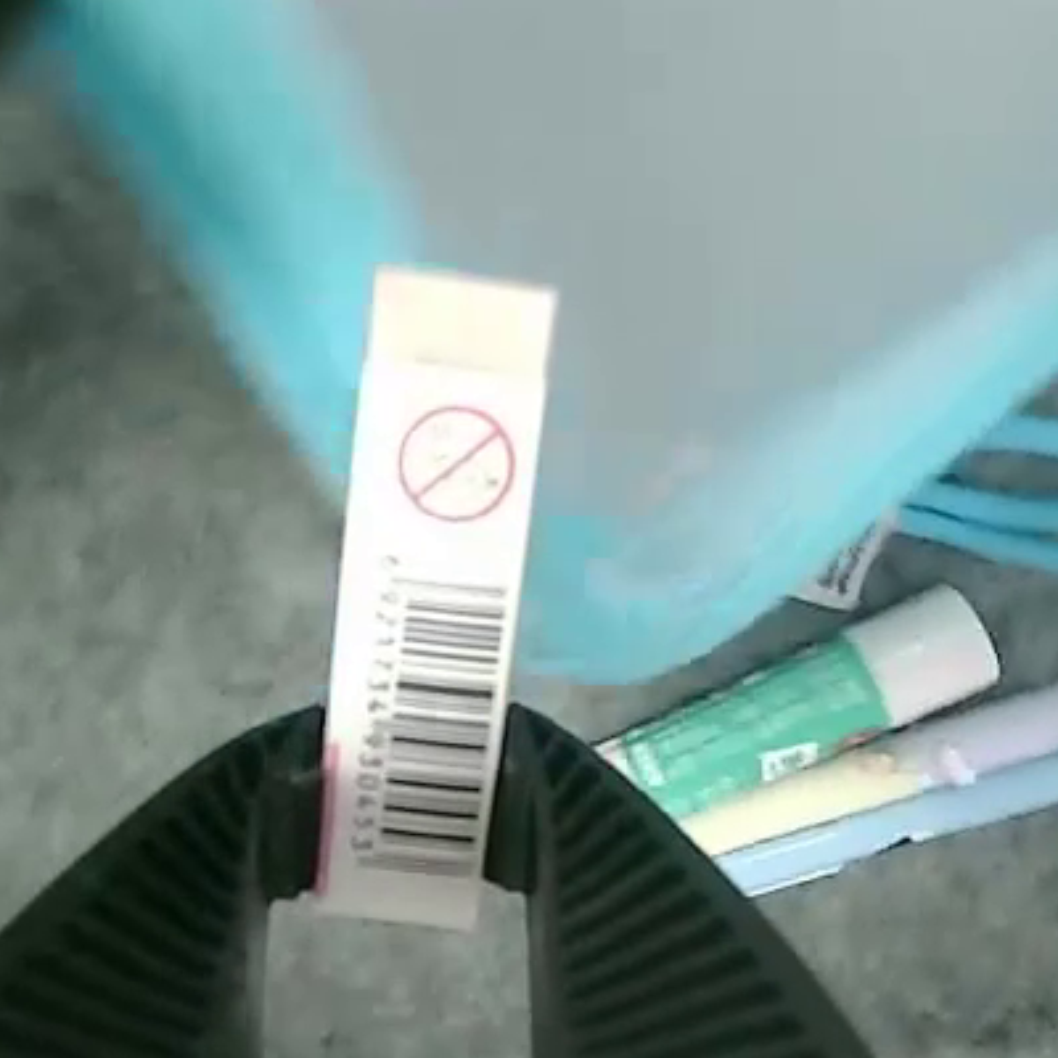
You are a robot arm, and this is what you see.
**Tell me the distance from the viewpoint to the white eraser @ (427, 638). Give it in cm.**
11.6

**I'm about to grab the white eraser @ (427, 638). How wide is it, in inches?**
0.7

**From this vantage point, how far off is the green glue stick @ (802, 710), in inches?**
8.9

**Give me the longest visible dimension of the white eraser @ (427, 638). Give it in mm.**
65

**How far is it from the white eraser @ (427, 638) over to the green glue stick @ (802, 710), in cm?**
12.9

